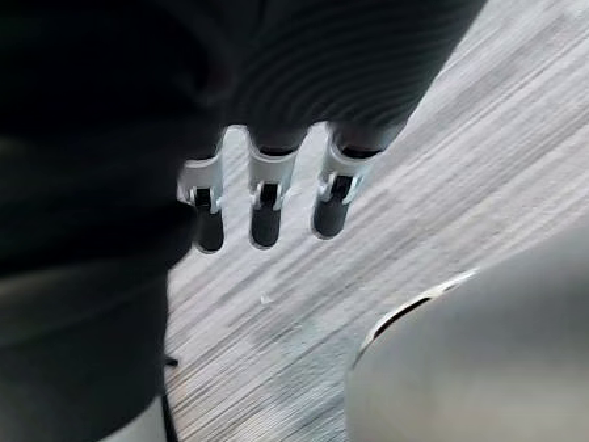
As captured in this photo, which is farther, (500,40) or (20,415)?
(500,40)

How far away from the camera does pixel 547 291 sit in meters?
0.144

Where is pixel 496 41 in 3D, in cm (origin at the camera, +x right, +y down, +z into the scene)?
(28.6, -25.5, 65.2)

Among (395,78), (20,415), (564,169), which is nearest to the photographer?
(20,415)

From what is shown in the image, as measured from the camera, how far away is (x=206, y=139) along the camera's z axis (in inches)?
2.38

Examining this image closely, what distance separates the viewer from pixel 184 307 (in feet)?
2.221

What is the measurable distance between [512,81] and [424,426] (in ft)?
1.998

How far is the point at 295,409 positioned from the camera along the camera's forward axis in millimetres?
579

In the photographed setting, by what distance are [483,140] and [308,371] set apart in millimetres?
414

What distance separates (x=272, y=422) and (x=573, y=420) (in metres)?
0.538

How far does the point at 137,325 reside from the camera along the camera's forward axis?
0.187 feet

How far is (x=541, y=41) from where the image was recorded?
0.634 meters

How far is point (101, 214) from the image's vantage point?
0.158 feet

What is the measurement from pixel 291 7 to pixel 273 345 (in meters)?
0.609

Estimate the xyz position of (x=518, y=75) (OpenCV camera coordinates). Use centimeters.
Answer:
(30.7, -19.9, 62.8)

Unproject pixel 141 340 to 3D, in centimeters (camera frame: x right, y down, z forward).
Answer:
(-2.4, 1.9, 5.8)

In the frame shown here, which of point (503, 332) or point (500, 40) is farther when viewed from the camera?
point (500, 40)

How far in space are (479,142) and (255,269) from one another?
0.375 metres

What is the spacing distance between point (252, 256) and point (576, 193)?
447 mm

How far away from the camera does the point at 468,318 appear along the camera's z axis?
0.493ft

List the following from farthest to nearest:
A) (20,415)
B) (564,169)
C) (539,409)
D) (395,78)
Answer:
(564,169) > (539,409) > (395,78) > (20,415)

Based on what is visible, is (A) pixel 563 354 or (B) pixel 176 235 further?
(A) pixel 563 354

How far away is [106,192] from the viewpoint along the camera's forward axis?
48 millimetres
